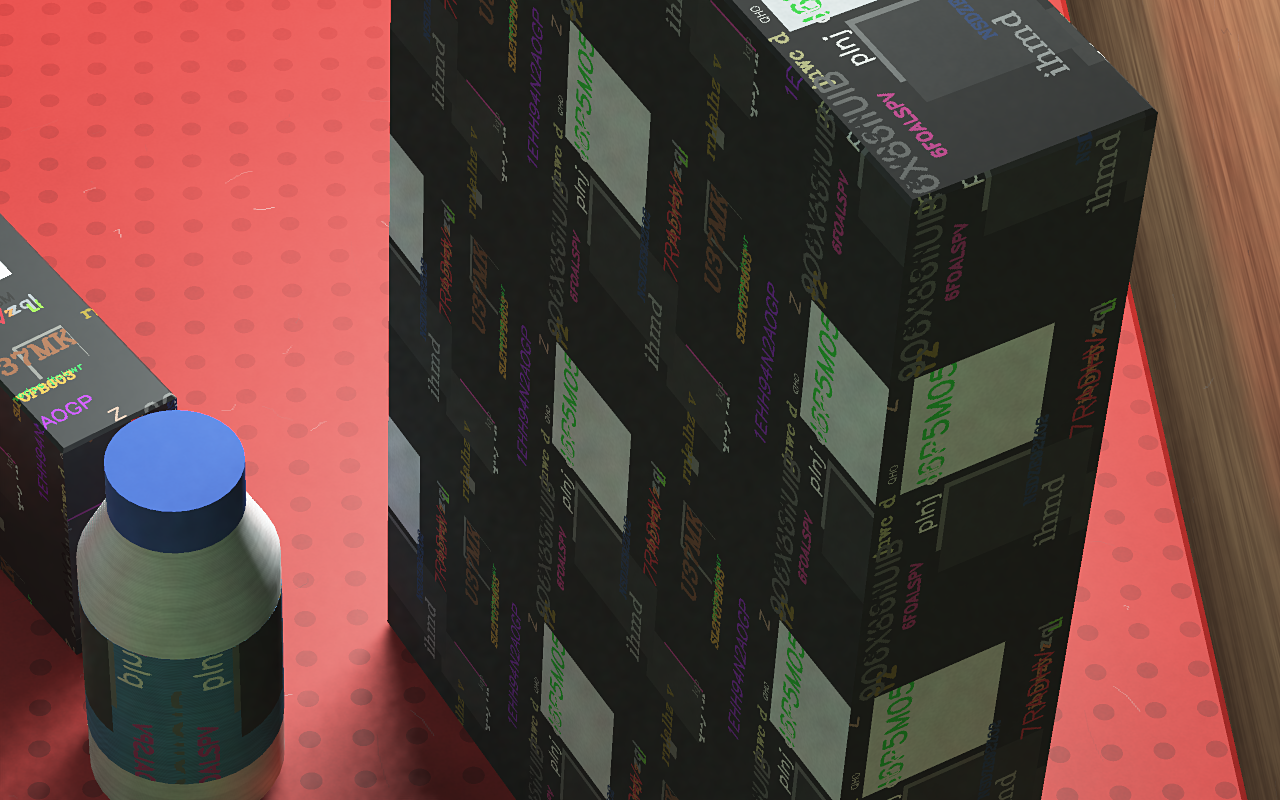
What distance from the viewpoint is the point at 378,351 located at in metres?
1.111

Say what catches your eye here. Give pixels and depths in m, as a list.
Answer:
- bottle [181, 618]: 0.954 m

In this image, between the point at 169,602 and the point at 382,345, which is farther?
the point at 382,345

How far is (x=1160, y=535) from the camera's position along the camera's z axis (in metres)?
1.078

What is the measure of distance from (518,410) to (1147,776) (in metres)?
0.193

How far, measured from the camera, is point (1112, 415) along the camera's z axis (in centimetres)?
110.6

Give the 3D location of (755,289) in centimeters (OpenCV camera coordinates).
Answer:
(2.1, -2.0, 80.4)

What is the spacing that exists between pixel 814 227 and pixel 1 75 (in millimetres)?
453

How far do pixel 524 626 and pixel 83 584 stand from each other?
0.315 ft

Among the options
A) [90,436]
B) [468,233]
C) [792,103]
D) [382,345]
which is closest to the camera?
[792,103]

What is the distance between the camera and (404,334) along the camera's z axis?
970 mm

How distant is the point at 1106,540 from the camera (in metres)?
1.076

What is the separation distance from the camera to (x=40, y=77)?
117.7 centimetres

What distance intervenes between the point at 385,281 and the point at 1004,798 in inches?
11.88

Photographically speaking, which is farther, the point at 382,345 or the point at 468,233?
the point at 382,345

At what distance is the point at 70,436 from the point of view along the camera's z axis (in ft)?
3.247

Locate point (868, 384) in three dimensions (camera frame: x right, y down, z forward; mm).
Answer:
(40, -3, 776)

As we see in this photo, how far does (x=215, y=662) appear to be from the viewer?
965 millimetres
